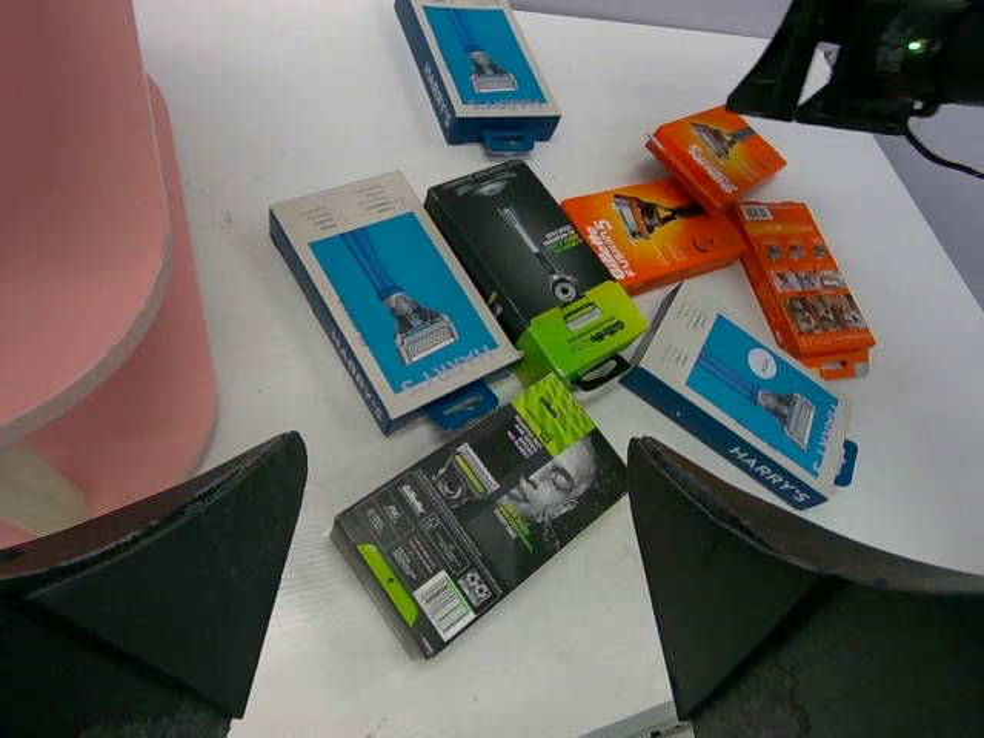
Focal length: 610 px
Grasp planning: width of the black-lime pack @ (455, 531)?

94 millimeters

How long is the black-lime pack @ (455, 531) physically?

181 millimeters

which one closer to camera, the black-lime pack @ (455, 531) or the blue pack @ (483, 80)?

The black-lime pack

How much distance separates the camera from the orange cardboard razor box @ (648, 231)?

562 millimeters

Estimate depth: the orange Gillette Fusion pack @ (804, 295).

589 millimeters

